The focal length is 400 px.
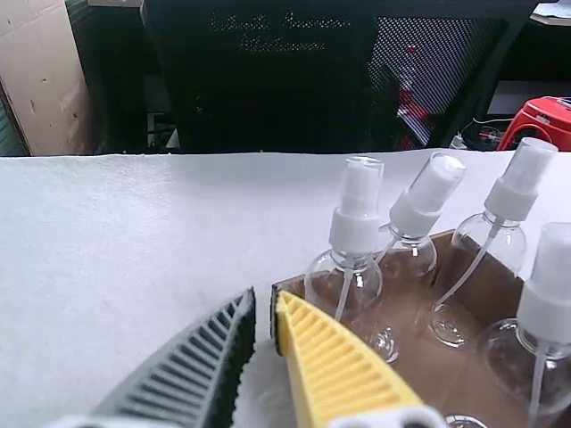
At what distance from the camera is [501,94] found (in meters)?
2.139

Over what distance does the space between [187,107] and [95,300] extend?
1.198 feet

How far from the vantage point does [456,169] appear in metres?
0.183

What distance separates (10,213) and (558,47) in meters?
2.344

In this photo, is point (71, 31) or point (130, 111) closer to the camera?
point (71, 31)

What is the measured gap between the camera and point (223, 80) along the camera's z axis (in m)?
0.555

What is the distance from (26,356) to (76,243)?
0.117 m

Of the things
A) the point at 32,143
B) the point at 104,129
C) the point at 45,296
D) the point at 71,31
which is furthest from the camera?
the point at 104,129

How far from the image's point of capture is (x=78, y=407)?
0.249m

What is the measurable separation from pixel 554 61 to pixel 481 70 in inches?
74.01

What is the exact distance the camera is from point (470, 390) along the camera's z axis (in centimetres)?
26.5

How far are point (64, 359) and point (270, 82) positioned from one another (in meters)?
0.417

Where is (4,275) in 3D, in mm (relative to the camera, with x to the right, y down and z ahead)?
(-234, 50, 334)

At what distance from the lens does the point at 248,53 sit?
52.0cm

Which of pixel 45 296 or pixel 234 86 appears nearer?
pixel 45 296

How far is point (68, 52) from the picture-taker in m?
1.201

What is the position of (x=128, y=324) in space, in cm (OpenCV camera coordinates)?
(-11.7, 8.1, 30.0)

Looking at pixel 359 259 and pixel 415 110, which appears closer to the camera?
pixel 359 259

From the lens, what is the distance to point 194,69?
54.2 centimetres

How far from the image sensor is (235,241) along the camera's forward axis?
379mm

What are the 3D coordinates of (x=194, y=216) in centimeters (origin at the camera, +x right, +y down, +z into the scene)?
(-9.3, 0.1, 40.7)

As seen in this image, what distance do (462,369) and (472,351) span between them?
0.018 metres

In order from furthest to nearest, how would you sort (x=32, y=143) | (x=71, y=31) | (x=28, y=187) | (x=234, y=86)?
(x=71, y=31), (x=32, y=143), (x=234, y=86), (x=28, y=187)
